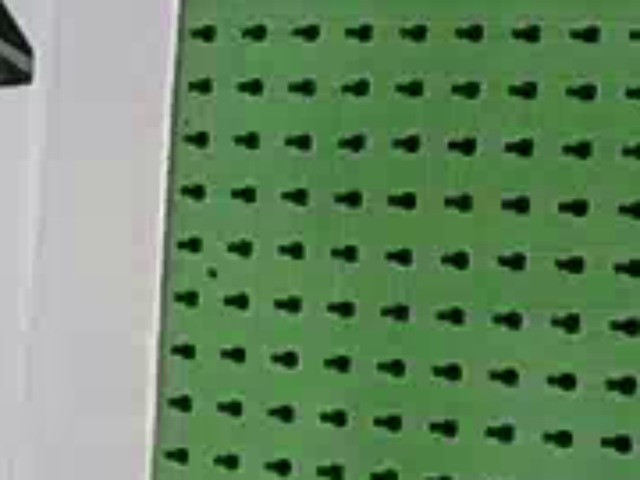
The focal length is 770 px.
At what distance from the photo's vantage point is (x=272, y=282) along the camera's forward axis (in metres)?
0.706

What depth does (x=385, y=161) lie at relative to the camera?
0.690 m

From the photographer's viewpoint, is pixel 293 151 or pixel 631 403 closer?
pixel 631 403

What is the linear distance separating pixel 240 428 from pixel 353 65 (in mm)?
345

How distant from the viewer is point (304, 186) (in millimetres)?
707

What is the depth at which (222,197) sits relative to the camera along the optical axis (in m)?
0.725

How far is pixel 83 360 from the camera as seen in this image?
0.604m

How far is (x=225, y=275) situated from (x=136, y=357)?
10.8cm

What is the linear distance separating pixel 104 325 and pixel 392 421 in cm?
26.0

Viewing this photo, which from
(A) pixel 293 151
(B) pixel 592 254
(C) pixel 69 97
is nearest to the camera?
(C) pixel 69 97

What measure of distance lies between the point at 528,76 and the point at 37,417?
1.572 feet

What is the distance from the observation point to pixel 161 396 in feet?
2.361

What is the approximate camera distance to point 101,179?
0.625m

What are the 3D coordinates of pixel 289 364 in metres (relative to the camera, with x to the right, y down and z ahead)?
(-0.027, 0.115, 0.703)

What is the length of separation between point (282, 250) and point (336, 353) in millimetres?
106

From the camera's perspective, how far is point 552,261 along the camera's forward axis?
64.8 centimetres

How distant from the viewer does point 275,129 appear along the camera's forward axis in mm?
718

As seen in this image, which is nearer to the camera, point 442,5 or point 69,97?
point 69,97

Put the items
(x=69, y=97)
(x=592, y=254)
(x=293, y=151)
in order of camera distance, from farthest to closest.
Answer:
(x=293, y=151) → (x=592, y=254) → (x=69, y=97)

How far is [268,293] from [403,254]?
12.8 centimetres

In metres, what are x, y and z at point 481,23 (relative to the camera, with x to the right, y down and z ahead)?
(0.142, -0.188, 0.680)

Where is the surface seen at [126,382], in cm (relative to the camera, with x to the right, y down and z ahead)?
(-16.7, 12.4, 67.1)

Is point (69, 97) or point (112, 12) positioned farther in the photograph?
point (112, 12)
